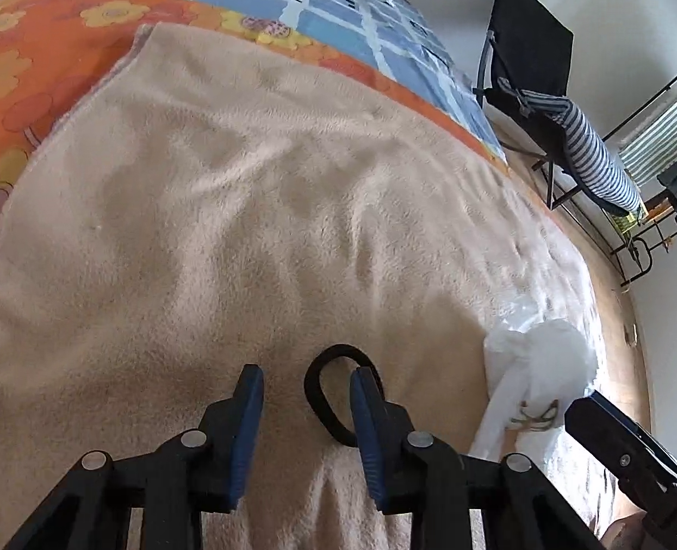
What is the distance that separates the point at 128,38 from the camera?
179mm

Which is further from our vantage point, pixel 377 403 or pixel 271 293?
pixel 271 293

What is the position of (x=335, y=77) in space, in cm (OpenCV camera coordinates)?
(0.1, -15.8, 23.6)

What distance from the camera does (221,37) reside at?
18.9cm

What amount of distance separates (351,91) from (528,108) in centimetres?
78.1

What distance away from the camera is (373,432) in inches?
3.17

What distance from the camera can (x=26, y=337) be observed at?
79 mm

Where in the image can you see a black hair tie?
(330,405)

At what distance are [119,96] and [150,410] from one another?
0.167m

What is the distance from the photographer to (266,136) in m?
0.172

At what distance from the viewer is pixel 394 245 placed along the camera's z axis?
187 mm

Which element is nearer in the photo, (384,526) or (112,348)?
(112,348)

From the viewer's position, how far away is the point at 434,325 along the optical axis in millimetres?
179

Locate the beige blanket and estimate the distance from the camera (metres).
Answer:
(221, 220), 0.137 metres

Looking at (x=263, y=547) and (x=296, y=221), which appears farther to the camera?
(x=296, y=221)

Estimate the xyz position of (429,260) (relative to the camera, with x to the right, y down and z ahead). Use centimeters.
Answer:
(5.5, -0.9, 19.9)

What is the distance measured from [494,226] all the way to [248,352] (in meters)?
0.243

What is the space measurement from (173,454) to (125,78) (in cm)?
20.4

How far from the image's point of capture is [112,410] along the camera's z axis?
87 mm
